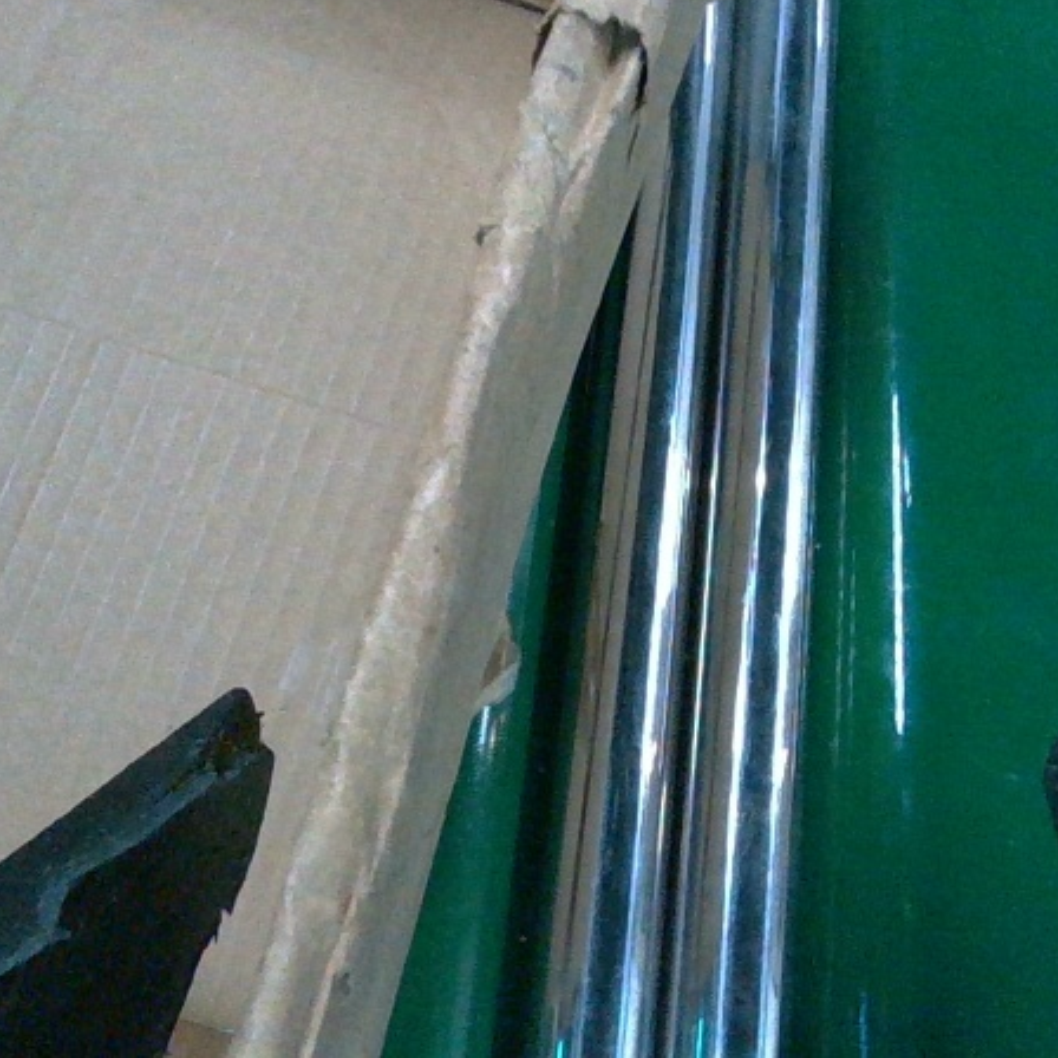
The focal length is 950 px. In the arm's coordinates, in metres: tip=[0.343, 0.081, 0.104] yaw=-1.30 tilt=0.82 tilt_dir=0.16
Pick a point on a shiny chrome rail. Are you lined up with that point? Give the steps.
Shiny chrome rail: pixel (730, 518)
Going straight down, the gripper lands at: (531, 760)
Offset right in the picture ≈ 0.058 m
Offset up in the picture ≈ 0.072 m
Picture right, in the arm's axes = (cos(yaw), sin(yaw)) = (cos(-1.30), sin(-1.30)) = (0.267, -0.964)
Picture up, in the arm's axes = (-sin(yaw), cos(yaw)) = (0.964, 0.267)
Move = offset right · picture right + offset up · picture up = 0.058 · (0.267, -0.964) + 0.072 · (0.964, 0.267) = (0.085, -0.037) m
Goal = tip + move = (0.343, 0.081) + (0.085, -0.037) = (0.428, 0.044) m
Distance to move = √(0.085² + (-0.037)²) = 0.093 m
Lined up (within 0.02 m)? 0.093 ≥ 0.02, so no
